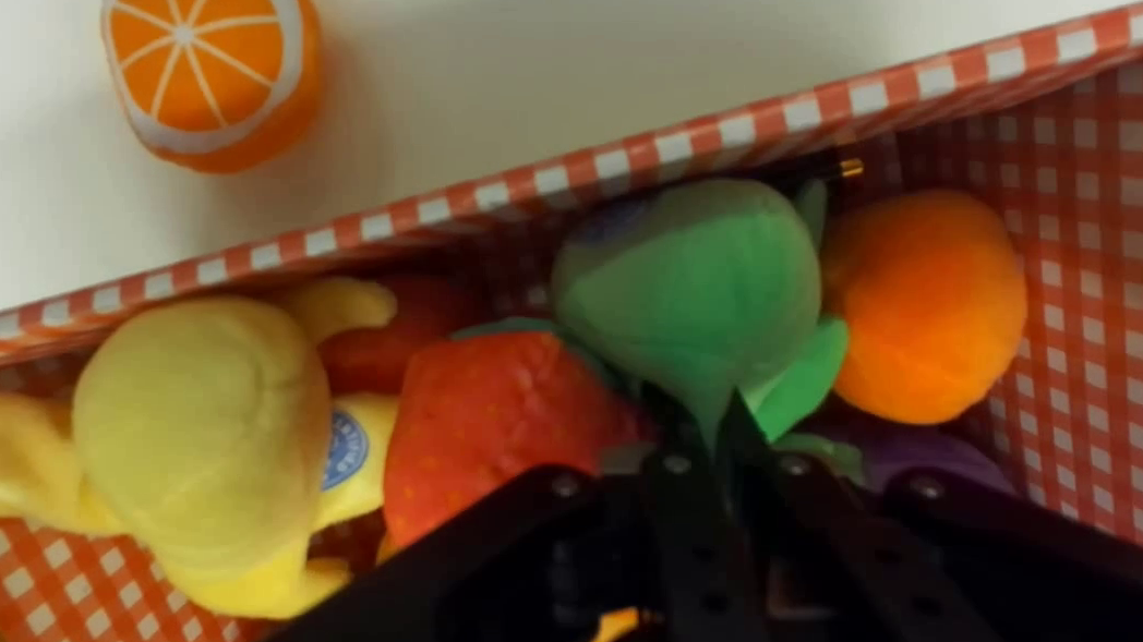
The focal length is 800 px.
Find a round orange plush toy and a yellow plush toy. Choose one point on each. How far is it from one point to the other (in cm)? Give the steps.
Round orange plush toy: pixel (933, 306), depth ≈ 17.7 cm
Yellow plush toy: pixel (202, 429), depth ≈ 14.4 cm
Gap in the image plane ≈ 14.9 cm
Depth gap = 17.7 − 14.4 = 3.3 cm
Total distance = √(gap in the image plane² + depth gap²) = √(14.9² + 3.3²) = 15.3 cm
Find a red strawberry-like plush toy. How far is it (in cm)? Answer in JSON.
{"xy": [502, 415], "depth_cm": 15.6}
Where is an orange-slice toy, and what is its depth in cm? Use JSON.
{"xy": [207, 44], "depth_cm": 18.4}
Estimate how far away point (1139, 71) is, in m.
0.140
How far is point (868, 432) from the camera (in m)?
0.214
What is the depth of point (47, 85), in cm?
23.1
